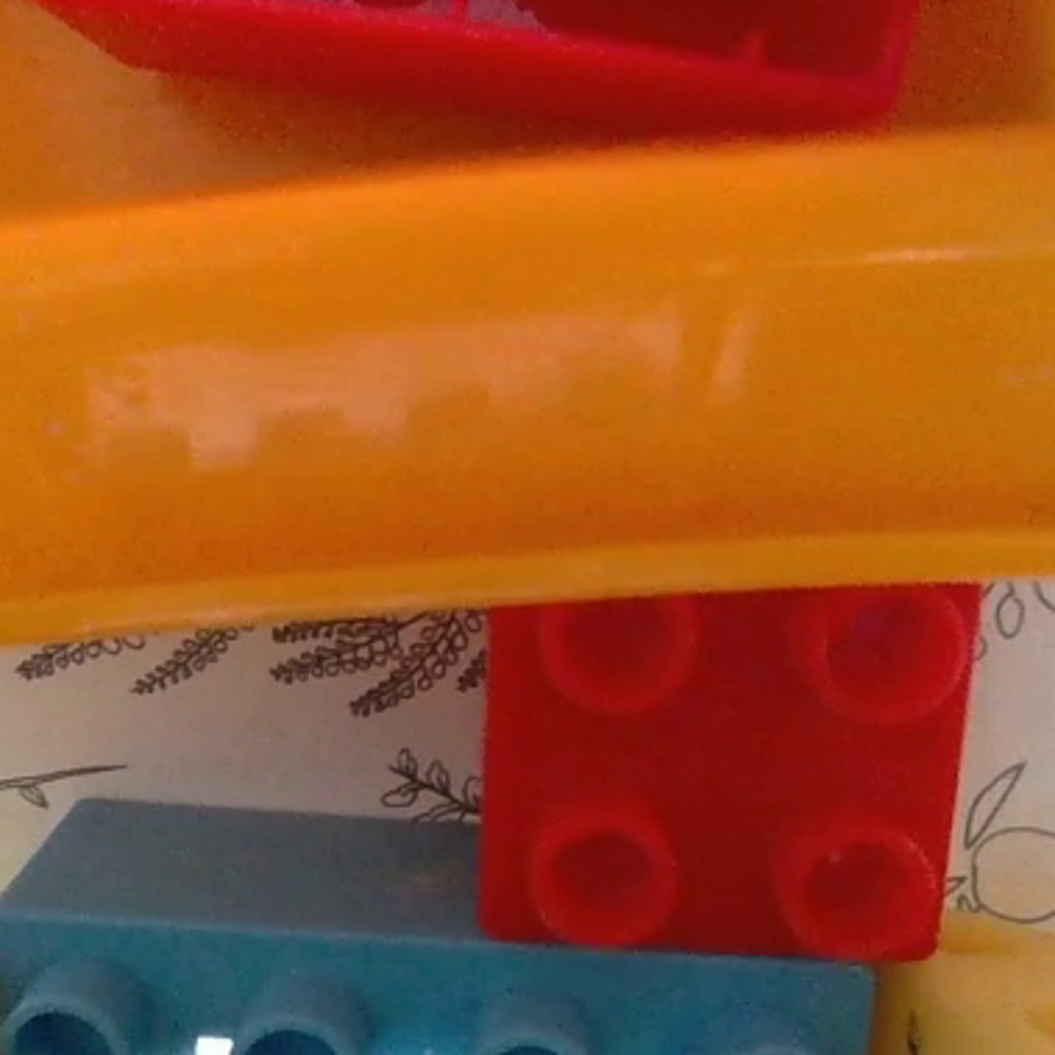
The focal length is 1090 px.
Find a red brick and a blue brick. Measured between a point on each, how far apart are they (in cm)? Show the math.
Red brick: at (722, 769), depth ≈ 7.1 cm
Blue brick: at (430, 1034), depth ≈ 7.6 cm
Offset in the image plane ≈ 2.7 cm
Depth offset = 7.6 − 7.1 = 0.5 cm
Distance = √(offset in the image plane² + depth offset²) = √(2.7² + 0.5²) = 2.7 cm
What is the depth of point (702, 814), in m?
0.072
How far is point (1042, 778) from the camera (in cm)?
9.0
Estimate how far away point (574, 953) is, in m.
0.074
